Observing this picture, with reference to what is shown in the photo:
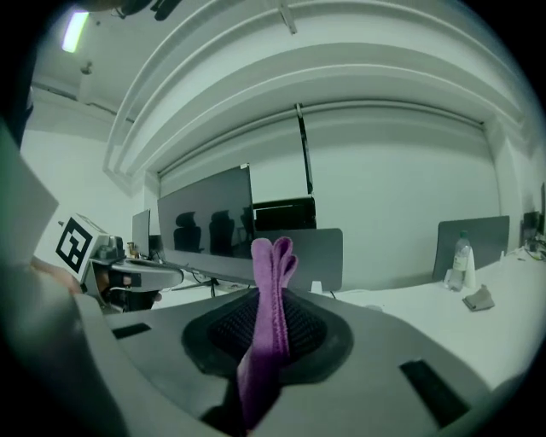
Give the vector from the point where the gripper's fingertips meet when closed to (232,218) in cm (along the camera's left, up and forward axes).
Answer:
(11.6, 6.8, 27.1)

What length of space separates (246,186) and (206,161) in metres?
0.91

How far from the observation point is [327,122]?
0.64 metres

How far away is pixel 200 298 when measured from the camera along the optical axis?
1.464ft

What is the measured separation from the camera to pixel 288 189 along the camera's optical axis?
755mm

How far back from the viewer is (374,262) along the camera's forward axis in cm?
59.0

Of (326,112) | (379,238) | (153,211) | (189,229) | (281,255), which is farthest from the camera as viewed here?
(153,211)

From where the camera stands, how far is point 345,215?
25.44 inches

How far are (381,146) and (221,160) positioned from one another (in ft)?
3.61

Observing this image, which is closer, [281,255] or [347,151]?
[281,255]

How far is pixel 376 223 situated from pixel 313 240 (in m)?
0.44

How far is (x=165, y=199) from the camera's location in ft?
1.71

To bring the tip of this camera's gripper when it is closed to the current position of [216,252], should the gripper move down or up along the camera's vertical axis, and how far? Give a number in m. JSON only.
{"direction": "down", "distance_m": 0.048}

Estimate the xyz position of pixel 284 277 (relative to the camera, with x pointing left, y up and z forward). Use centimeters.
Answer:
(-1.0, -4.8, 10.9)

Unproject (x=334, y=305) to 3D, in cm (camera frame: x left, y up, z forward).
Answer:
(-3.7, -5.1, 6.7)

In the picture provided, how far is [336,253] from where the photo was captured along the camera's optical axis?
41.1 centimetres

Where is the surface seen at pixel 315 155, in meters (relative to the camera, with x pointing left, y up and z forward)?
(-0.244, 0.393, 0.686)

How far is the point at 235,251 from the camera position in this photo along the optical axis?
0.39 m

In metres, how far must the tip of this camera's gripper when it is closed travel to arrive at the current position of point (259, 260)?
0.02

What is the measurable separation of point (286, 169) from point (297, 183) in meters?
0.11

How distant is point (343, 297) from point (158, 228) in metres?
1.90

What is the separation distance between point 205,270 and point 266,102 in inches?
38.45

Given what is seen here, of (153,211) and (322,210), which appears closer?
(322,210)

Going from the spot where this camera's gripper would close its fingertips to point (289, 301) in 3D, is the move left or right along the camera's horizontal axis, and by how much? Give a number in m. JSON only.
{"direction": "right", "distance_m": 0.019}

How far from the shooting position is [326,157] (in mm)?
664

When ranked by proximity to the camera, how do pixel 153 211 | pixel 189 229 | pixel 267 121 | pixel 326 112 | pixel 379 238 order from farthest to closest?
pixel 153 211 → pixel 267 121 → pixel 326 112 → pixel 379 238 → pixel 189 229

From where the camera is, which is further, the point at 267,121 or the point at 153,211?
the point at 153,211
